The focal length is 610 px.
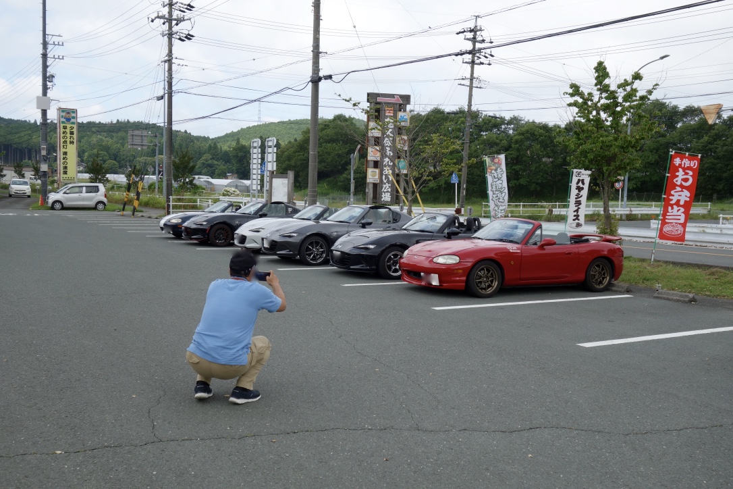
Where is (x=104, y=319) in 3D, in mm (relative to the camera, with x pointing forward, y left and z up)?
(7309, 3148, -903)

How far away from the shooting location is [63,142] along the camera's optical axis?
45406 millimetres

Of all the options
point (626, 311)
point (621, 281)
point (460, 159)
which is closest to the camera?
point (626, 311)

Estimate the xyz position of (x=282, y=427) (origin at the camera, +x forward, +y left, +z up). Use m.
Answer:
(4.20, 0.58, -1.26)

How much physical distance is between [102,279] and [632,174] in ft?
225

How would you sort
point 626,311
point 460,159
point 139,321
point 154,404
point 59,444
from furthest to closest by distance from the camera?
point 460,159 → point 626,311 → point 139,321 → point 154,404 → point 59,444

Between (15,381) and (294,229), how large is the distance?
8.76 metres

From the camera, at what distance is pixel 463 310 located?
28.5 feet

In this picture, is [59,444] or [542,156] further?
[542,156]

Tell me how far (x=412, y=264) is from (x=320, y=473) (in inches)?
258

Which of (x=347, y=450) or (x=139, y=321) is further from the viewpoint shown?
(x=139, y=321)

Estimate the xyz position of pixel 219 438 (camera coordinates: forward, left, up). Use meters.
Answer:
(3.96, 0.95, -1.26)

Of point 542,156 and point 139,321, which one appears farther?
point 542,156

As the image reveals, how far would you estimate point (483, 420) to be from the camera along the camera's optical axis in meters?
4.43

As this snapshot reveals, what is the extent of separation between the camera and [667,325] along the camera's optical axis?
26.6 feet

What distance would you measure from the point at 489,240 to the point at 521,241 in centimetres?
56

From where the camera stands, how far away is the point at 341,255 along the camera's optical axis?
11617 mm

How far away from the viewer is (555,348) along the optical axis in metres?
6.70

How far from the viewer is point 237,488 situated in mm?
3289

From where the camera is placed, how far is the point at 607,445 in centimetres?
406

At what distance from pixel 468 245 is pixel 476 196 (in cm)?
6868

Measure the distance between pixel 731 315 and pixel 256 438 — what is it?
7.93 m

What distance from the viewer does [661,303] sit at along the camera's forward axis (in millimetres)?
9883
